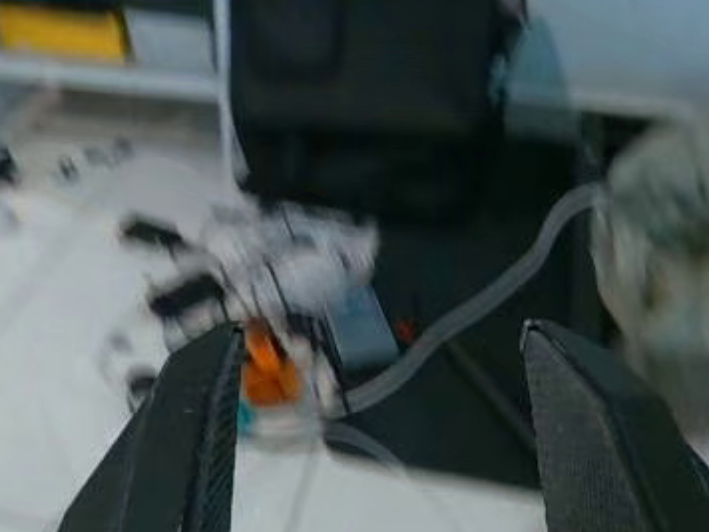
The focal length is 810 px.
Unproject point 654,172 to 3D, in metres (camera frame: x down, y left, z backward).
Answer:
(-0.093, -0.295, -0.819)

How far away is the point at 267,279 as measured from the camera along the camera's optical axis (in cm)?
126.6

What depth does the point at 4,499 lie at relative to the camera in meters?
0.958

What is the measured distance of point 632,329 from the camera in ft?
2.459

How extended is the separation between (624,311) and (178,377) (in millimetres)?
725

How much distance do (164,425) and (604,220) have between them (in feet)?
2.545

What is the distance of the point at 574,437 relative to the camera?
0.310ft

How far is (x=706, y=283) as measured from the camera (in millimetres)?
745

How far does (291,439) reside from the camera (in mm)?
1049

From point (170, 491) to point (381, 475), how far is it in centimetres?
96.9

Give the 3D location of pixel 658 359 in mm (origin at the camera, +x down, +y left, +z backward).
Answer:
(83, -271, -749)

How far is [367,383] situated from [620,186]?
0.453 m

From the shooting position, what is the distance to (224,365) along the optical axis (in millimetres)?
94

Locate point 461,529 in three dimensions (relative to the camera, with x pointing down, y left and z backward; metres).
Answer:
(0.307, -0.123, -0.965)

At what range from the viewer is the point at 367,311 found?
3.864 ft

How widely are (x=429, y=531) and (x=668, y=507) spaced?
93.2 cm

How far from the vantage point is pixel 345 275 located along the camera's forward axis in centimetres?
127.5
